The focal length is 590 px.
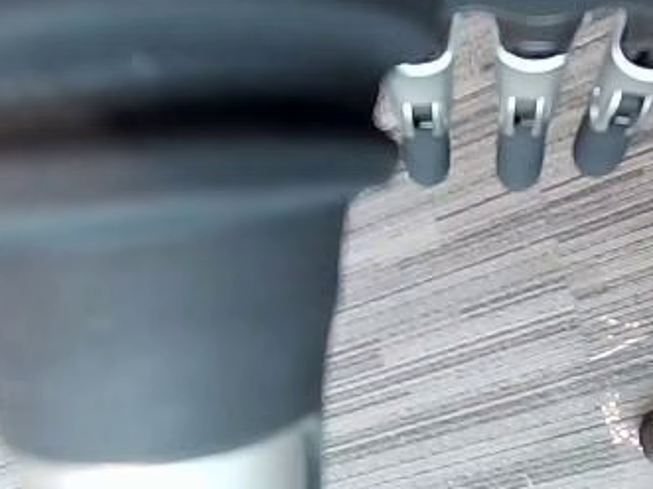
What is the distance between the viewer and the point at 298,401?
6.6 cm

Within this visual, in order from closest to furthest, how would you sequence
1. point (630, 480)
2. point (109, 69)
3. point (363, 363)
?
point (109, 69) → point (630, 480) → point (363, 363)

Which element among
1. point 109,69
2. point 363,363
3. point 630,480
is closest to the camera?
point 109,69

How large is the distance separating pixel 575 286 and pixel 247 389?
0.541 meters

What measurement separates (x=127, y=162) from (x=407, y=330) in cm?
59.2

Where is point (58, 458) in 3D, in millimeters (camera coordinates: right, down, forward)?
(-27, 22, 64)

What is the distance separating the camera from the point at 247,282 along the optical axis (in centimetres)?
5.7

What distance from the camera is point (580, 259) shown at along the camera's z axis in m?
0.543

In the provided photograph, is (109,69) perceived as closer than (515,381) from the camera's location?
Yes

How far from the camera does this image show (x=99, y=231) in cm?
5.2

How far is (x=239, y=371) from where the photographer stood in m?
0.060

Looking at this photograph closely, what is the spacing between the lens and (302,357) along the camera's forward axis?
64 mm

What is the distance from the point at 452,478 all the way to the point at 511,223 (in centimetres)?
27.0

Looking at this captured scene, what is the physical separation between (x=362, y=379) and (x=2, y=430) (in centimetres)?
59.2

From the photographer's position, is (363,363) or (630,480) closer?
(630,480)

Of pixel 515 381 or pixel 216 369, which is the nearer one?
pixel 216 369

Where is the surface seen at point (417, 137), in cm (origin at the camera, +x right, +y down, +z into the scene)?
(2.3, -2.6, 14.7)

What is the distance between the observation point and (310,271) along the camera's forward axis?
2.42 inches

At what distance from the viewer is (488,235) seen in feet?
1.962

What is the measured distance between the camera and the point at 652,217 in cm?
51.7

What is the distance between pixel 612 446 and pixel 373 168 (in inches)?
22.26

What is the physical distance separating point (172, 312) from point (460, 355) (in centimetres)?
56.8

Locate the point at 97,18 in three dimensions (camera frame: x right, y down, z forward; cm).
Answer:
(-1.5, -1.5, 4.6)
